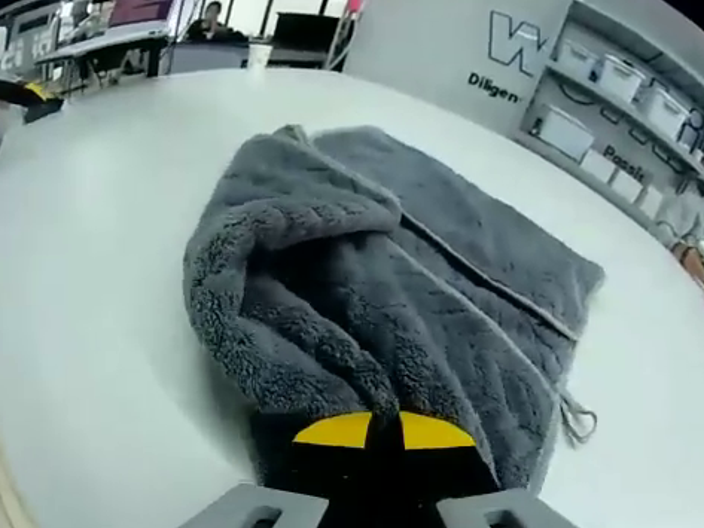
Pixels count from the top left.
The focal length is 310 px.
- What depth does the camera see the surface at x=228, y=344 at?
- 0.110m
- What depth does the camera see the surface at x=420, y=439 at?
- 0.084m
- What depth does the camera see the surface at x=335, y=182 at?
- 0.198m
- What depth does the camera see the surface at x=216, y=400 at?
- 0.115m
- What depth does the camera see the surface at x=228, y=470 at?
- 0.093m
